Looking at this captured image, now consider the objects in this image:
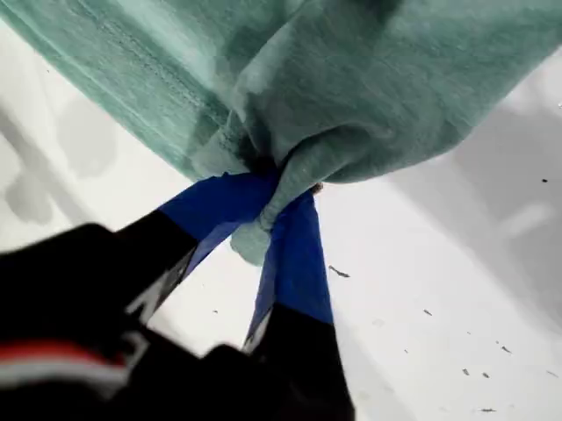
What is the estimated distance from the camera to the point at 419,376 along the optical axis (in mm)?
219

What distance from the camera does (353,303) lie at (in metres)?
0.215

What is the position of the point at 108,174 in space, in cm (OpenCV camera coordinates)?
(-10.7, -2.3, 27.4)

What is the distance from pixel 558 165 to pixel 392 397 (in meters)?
0.164

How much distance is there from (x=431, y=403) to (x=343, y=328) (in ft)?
0.192

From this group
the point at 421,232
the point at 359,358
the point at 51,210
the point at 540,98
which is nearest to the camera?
the point at 540,98

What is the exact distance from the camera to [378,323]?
21.2 centimetres

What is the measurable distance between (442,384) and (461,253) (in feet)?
0.279

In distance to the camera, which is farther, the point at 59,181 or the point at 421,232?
the point at 59,181

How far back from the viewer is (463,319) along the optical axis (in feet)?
0.599

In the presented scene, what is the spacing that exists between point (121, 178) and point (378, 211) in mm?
168

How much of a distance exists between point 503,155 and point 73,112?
0.228 m

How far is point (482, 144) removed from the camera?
0.447ft

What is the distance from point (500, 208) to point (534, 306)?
0.043 metres

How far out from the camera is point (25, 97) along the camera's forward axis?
0.271m

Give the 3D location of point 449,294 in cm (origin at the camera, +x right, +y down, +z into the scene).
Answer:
(7.1, 3.5, 17.9)

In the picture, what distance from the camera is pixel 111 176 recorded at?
0.274 meters

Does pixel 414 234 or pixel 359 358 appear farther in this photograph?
pixel 359 358

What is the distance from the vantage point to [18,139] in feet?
1.014

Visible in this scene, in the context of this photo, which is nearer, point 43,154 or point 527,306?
point 527,306

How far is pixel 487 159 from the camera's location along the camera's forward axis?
0.138m

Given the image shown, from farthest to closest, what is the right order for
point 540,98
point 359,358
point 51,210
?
1. point 51,210
2. point 359,358
3. point 540,98

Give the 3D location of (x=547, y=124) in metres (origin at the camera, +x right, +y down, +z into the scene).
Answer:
(0.076, -0.024, 0.123)
